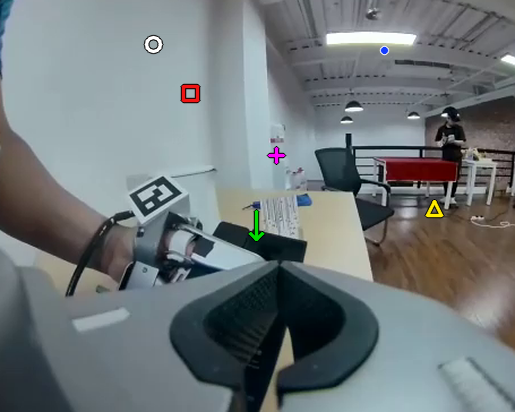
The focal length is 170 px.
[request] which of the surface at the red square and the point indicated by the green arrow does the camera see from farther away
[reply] surface at the red square
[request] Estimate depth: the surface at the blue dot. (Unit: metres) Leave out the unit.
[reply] 1.80
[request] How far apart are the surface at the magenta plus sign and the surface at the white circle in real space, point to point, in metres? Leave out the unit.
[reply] 1.72
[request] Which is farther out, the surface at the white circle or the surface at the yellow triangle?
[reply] surface at the yellow triangle
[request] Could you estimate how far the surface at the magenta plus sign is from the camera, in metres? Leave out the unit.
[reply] 2.12
